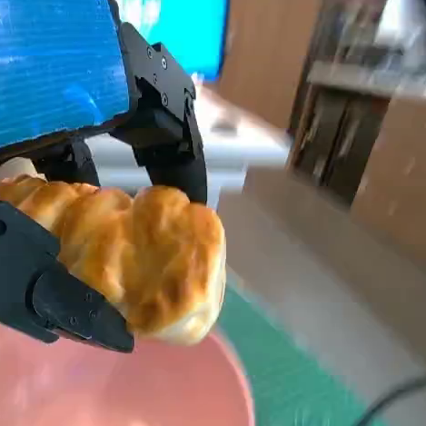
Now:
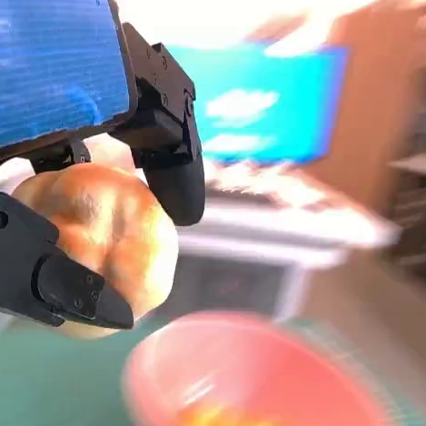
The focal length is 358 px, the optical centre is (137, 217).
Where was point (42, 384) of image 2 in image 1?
out of view
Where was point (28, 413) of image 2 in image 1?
out of view
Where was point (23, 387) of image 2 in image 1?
out of view
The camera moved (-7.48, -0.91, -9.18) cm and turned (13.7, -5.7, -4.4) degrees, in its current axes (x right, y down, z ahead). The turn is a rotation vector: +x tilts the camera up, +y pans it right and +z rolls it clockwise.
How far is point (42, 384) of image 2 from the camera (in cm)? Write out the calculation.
In image 1: out of view, so can't triangulate
Estimated depth ≈ 40.4 cm
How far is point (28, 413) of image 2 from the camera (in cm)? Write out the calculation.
In image 1: out of view, so can't triangulate
Estimated depth ≈ 36.0 cm
